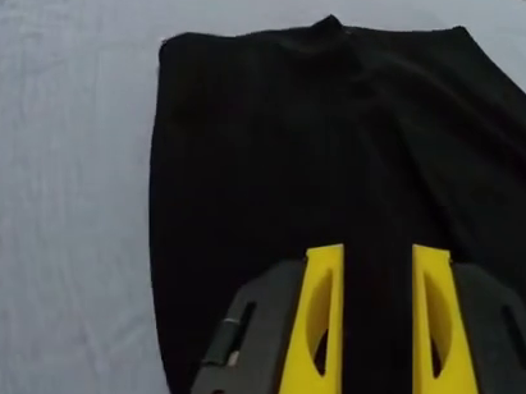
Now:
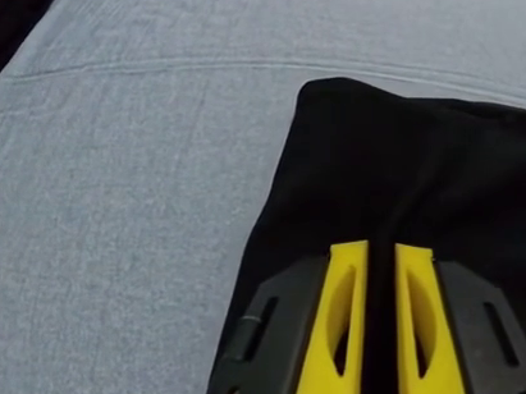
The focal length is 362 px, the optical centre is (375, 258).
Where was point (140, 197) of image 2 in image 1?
[72, 141]
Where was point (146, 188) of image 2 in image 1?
[75, 135]
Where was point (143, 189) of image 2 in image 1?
[73, 136]
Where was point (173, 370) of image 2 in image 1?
[122, 227]
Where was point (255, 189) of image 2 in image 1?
[148, 115]
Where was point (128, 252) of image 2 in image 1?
[74, 173]
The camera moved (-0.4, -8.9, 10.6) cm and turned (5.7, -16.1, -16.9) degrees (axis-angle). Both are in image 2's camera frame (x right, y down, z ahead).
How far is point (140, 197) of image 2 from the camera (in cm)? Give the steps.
Same point in image 1: (72, 141)
Lens distortion: too large to triangulate
Depth ≈ 17.6 cm
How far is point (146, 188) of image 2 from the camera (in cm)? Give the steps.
Same point in image 1: (75, 135)
Lens distortion: too large to triangulate
Depth ≈ 17.8 cm
